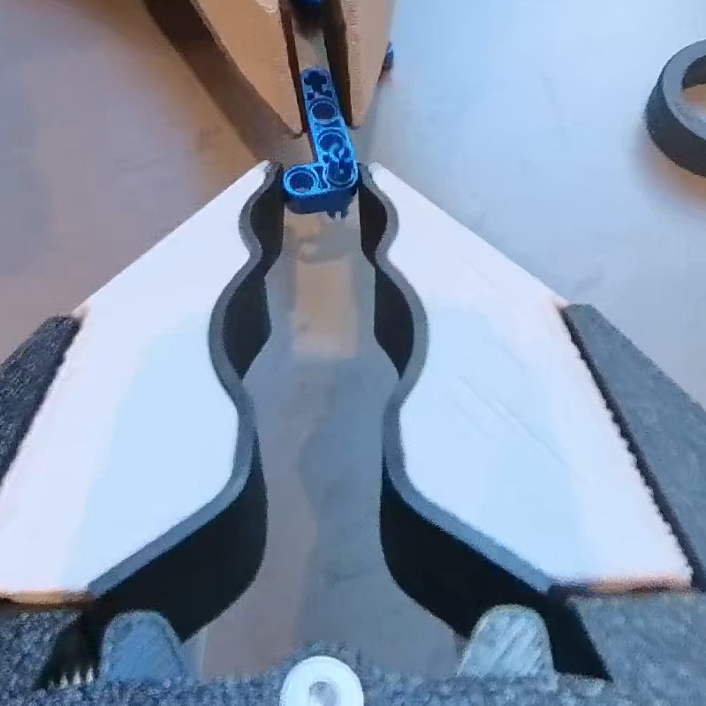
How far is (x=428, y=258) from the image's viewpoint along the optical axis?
10.6 centimetres

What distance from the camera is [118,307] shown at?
0.10 metres

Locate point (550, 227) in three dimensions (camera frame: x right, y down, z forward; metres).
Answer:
(0.054, -0.036, 0.197)

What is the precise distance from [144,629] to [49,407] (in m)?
0.03

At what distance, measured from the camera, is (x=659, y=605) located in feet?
0.22

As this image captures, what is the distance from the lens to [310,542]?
17.1 cm

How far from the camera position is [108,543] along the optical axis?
0.07 m

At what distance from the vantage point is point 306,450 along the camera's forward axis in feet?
0.59

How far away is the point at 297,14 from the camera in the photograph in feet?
0.74

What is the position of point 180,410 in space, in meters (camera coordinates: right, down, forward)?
(-0.020, 0.006, 0.082)

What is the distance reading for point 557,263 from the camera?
0.633 feet

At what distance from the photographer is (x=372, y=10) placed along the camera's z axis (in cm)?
13.8

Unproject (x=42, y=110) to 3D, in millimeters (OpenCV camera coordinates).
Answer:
(-102, -79, 219)
